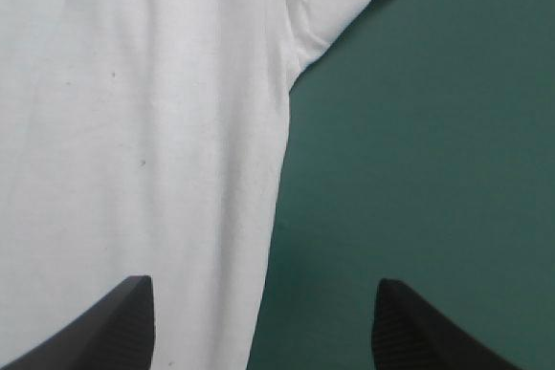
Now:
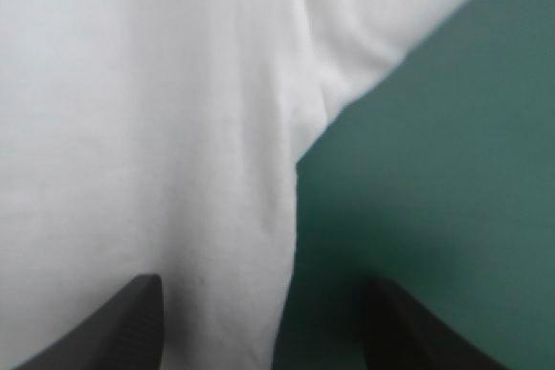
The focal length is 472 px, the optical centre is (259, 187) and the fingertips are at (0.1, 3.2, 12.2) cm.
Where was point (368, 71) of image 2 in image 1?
[316, 50]
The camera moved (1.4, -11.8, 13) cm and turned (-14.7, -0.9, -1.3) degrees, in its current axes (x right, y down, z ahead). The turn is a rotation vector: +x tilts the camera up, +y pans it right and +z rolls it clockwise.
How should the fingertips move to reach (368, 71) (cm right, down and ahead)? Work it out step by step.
In image 1: (316, 50)
Lens distortion: small
Corrected for the turn = (316, 50) rotated by (14.7, 0.9, 1.3) degrees = (336, -94)
Parallax in y = -94 - 71 = -165 px
Pixels from centre = -94 - 187 = -281 px
Depth = (focal length * move down - pixels from centre * move ahead) / parallax = (472 * (-11.8) - (-281) * 13) / (-165) = (-5569.6 - (-3653)) / (-165) = -1916.6 / (-165) = 11.6 cm
Right of the camera = (x - centre x) * depth / focal length = (368 - 259) * 11.6 / 472 = 2.7 cm
Down from the camera = (y - centre y) * depth / focal length = (71 - 187) * 11.6 / 472 = -2.9 cm
From the fingertips = (right, down, depth) - fingertips = (2.7, -2.9, 11.6) - (0.1, 3.2, 12.2) = (2.6, -6.1, -0.6) cm
Between the fingers? no
